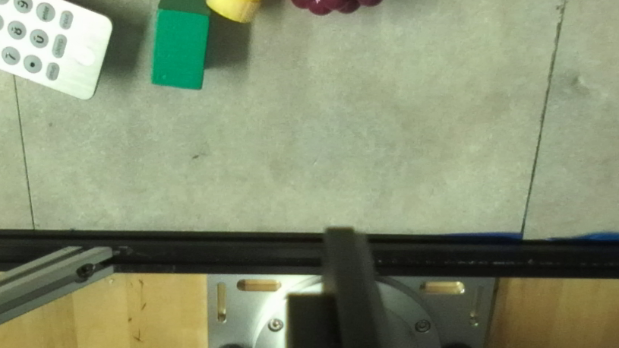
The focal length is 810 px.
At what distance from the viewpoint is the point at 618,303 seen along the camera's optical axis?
1.804 feet

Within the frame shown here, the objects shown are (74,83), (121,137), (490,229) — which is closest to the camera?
(74,83)

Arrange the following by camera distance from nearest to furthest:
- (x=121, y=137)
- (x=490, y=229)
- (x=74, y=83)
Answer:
1. (x=74, y=83)
2. (x=121, y=137)
3. (x=490, y=229)

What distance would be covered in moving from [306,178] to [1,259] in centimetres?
19.6

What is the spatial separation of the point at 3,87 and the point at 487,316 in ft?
1.107

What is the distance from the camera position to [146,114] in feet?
1.549

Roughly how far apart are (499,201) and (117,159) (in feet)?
0.772

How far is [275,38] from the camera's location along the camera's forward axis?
459 millimetres

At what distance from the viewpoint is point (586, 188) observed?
509mm

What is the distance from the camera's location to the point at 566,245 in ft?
1.711

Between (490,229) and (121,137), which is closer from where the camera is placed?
(121,137)

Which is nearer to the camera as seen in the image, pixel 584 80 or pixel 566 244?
pixel 584 80

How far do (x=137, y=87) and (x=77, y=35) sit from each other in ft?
0.166

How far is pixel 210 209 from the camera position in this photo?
50.0 cm

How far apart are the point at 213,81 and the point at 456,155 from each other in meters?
0.152

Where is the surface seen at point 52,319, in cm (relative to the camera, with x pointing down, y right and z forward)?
(9.8, -17.2, 52.8)

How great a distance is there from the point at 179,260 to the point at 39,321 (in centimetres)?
11.2

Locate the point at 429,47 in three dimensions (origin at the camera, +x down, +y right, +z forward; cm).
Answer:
(-7.0, 6.6, 46.7)

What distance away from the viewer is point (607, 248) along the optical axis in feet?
1.714

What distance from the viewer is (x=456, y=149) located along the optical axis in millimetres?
494

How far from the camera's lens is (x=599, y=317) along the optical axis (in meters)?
0.553

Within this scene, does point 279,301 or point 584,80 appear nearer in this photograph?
point 584,80

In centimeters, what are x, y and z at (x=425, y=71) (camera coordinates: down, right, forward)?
(-5.8, 6.5, 47.3)
